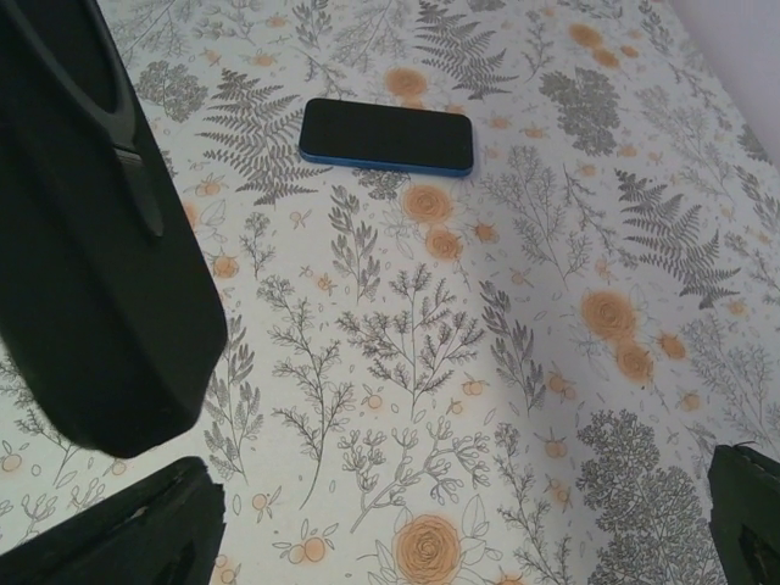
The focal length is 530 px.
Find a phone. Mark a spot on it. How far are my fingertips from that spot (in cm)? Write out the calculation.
Where the fingertips would meet: at (468, 483), depth ~ 9.5 cm
Phone: at (385, 135), depth ~ 45.1 cm
Forward = object depth - fingertip depth = 45.1 - 9.5 = 35.6 cm
Right of the fingertips ~ -6.4 cm
Down from the fingertips ~ -17.3 cm
Distance = sqrt(forward**2 + right**2 + down**2) = sqrt(35.6**2 + (-6.4)**2 + (-17.3)**2) = 40.1 cm
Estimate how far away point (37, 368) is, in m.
0.06
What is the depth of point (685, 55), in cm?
62.0
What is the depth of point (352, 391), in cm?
34.6
